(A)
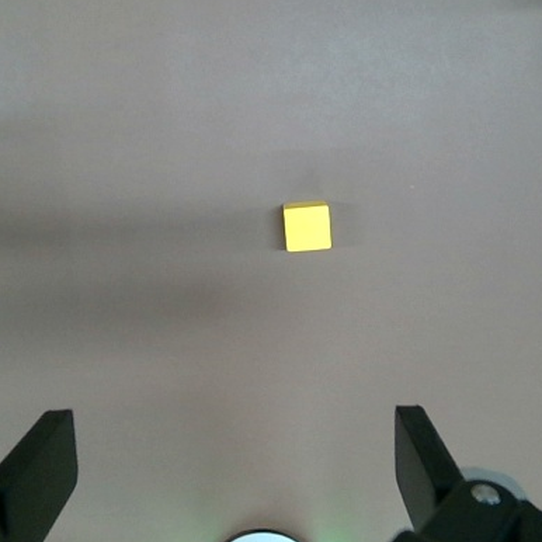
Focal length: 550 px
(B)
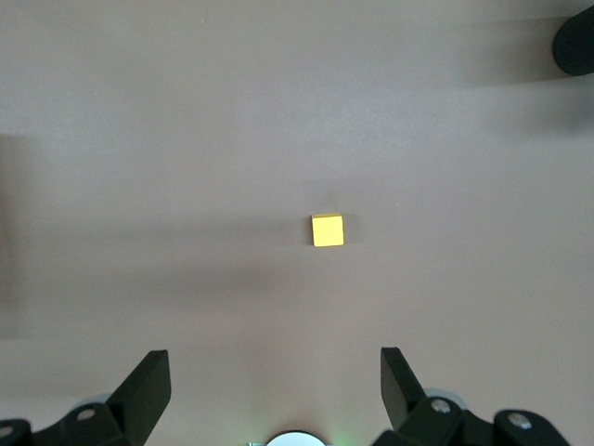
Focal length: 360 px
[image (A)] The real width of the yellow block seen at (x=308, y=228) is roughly 5.4 cm.
